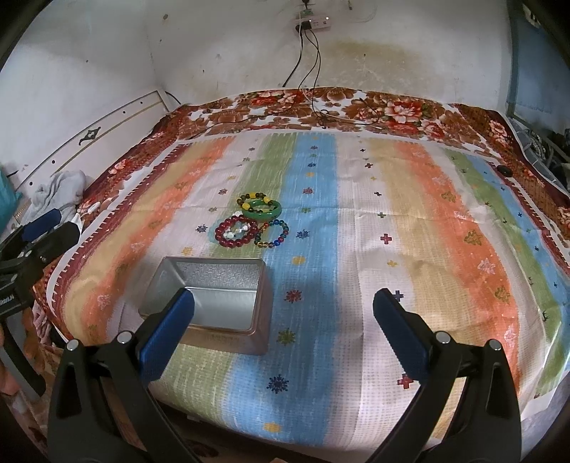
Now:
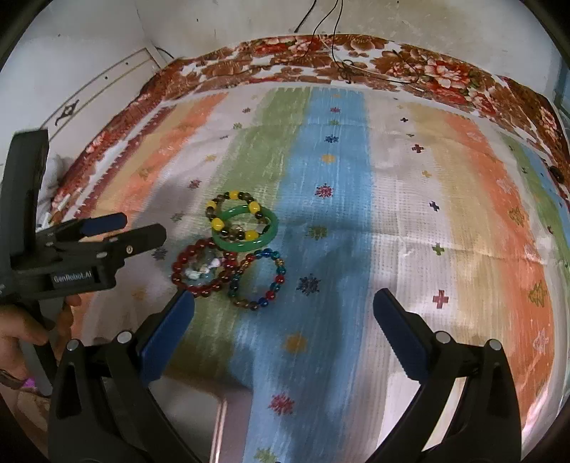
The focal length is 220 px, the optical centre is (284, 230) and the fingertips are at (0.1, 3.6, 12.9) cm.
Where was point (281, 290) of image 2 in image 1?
[287, 237]
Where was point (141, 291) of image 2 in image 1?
[188, 249]
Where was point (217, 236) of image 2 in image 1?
[246, 212]
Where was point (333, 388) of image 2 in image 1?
[325, 279]
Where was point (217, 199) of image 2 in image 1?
[242, 197]
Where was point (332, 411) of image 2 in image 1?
[326, 293]
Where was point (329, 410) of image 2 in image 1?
[325, 291]
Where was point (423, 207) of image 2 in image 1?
[370, 194]
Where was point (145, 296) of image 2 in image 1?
[191, 252]
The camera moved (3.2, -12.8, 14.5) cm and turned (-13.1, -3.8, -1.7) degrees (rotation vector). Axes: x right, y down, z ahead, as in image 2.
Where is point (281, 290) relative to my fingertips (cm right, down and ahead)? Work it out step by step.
In image 1: (287, 237)
Lens distortion: small
Corrected for the turn = (287, 237) rotated by (13.1, 3.8, 1.7) degrees = (302, 186)
Shift in y = 186 - 290 = -104 px
Pixels from centre = 186 - 230 = -44 px
Depth = (focal length * move down - pixels from centre * move ahead) / shift = (220 * (-12.8) - (-44) * 14.5) / (-104) = (-2816 - (-638)) / (-104) = -2178 / (-104) = 20.9 cm
Right of the camera ≈ -0.3 cm
Down from the camera ≈ 5.9 cm
Offset = (right, down, depth) - fingertips = (-0.3, 5.9, 20.9) - (0.1, 3.6, 12.9) = (-0.4, 2.3, 8.0) cm
Would closing now pinch that exact spot? no
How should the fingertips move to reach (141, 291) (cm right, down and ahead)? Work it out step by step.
In image 1: (188, 249)
Lens distortion: too large to triangulate
Estimated depth ≈ 22.0 cm
Right of the camera ≈ -17.7 cm
Down from the camera ≈ 7.5 cm
Offset = (right, down, depth) - fingertips = (-17.7, 7.5, 22.0) - (0.1, 3.6, 12.9) = (-17.8, 3.9, 9.1) cm
Would closing now pinch that exact spot? no
